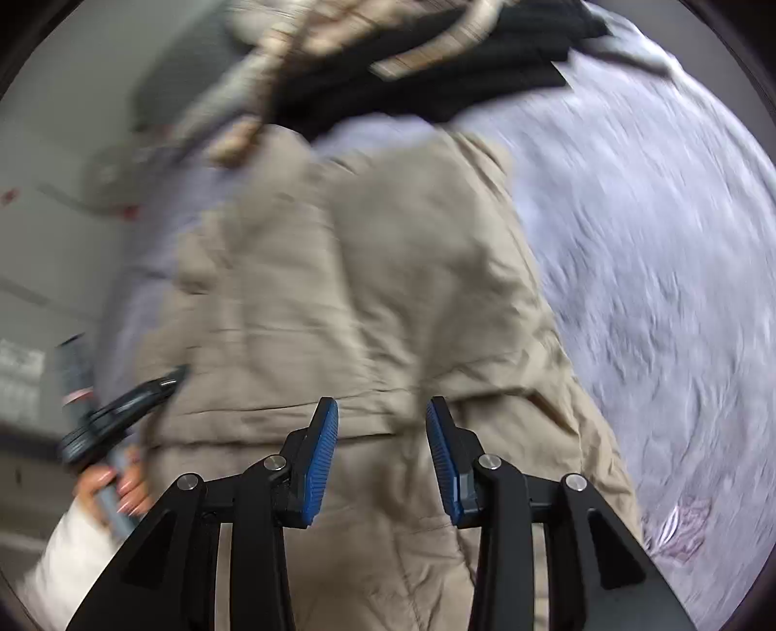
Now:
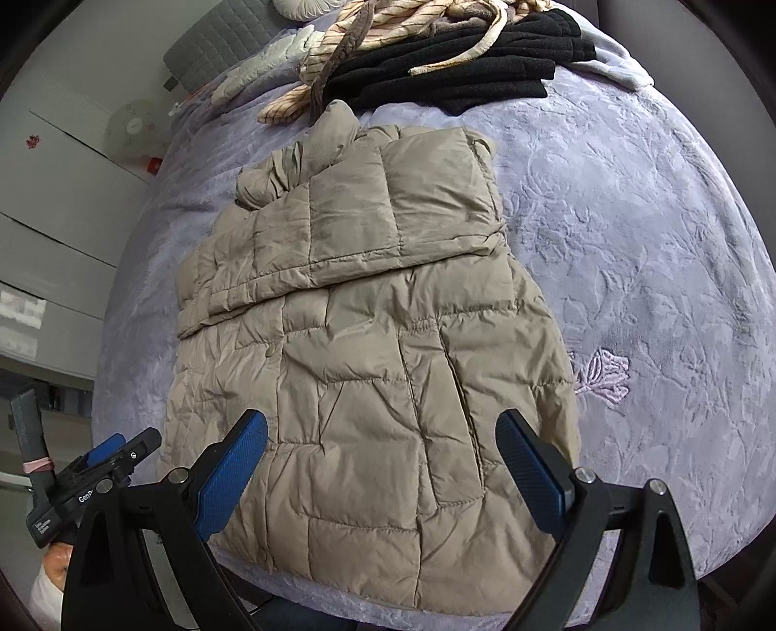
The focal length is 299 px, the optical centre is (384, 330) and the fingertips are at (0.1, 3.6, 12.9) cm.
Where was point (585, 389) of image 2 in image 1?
[653, 554]
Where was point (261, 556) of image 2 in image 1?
out of view
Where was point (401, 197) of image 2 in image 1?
[367, 293]
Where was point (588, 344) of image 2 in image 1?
[668, 499]
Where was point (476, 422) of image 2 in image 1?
out of view
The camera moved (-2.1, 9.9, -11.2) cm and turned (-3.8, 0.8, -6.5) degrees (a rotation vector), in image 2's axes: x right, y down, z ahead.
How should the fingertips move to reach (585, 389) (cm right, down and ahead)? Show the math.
Same point in image 1: (653, 554)
Lens distortion: too large to triangulate
Depth: about 20.2 cm
Right of the camera: about 16.6 cm
Down from the camera: about 4.8 cm
From the fingertips = (right, down, depth) - fingertips = (16.6, 4.8, 20.2) - (0.1, 3.6, 12.9) = (16.5, 1.2, 7.3) cm
If I closed now, would that point be between the fingertips? no
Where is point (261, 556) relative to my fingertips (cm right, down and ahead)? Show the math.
Same point in image 1: out of view, so can't triangulate
Depth: about 20.8 cm
Right of the camera: about -11.9 cm
Down from the camera: about 21.9 cm
From the fingertips = (right, down, depth) - fingertips = (-11.9, 21.9, 20.8) - (0.1, 3.6, 12.9) = (-12.0, 18.3, 7.9) cm
If I closed now, would that point be between the fingertips? no
